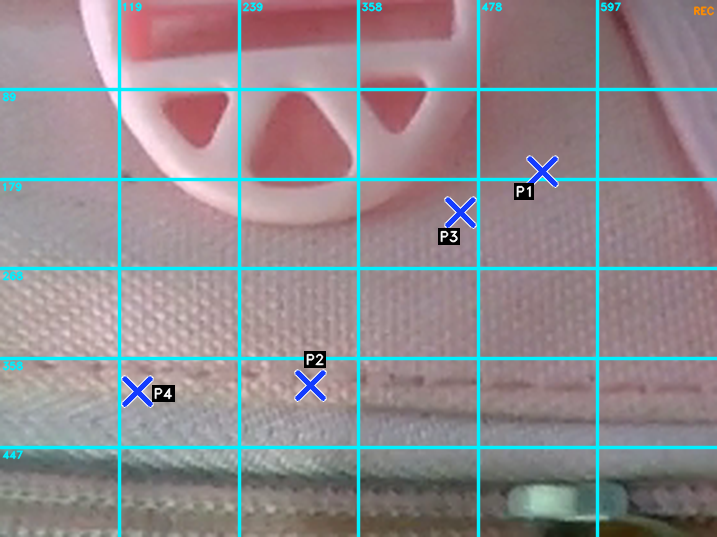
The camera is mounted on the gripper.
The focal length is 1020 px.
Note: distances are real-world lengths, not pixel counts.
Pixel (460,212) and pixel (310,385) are 0.022 meters apart.
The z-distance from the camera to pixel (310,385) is 0.092 meters.
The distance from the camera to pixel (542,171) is 0.102 meters.
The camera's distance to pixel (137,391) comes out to 0.093 meters.
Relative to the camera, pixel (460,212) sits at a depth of 0.099 meters.
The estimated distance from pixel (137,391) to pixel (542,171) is 0.044 meters.
